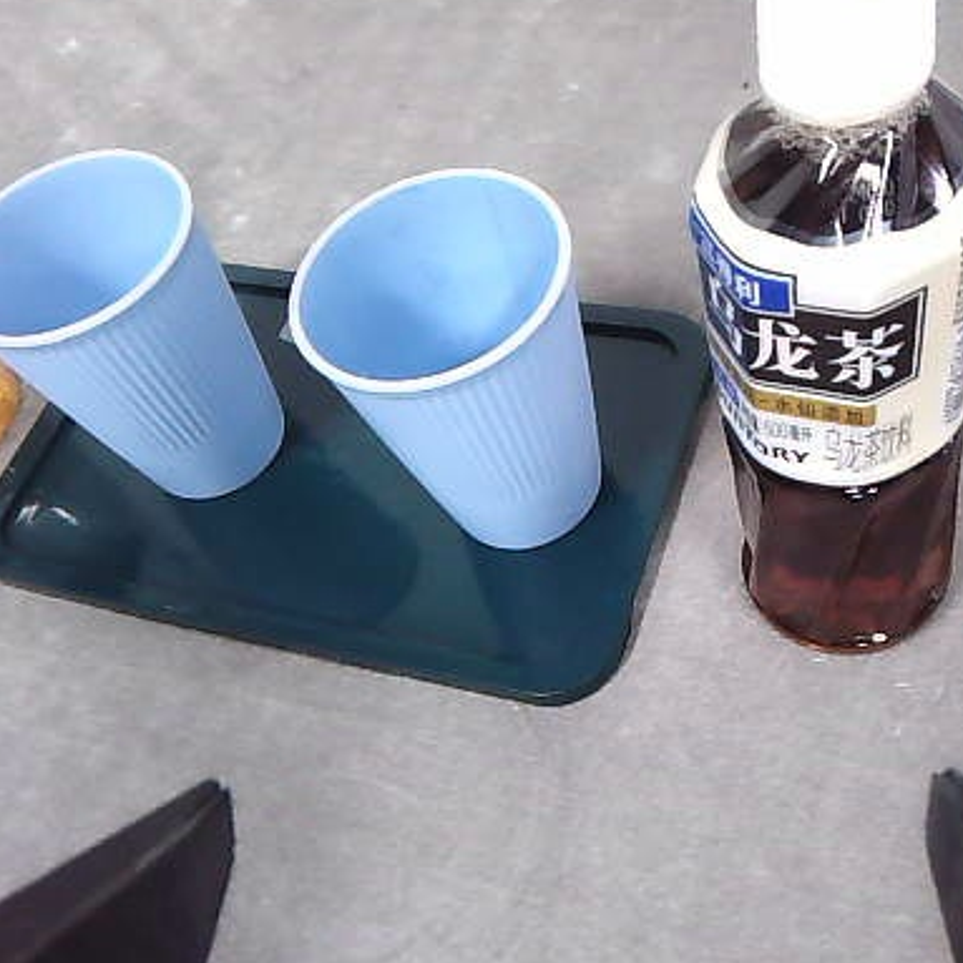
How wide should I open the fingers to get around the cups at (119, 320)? approximately 2.9 inches
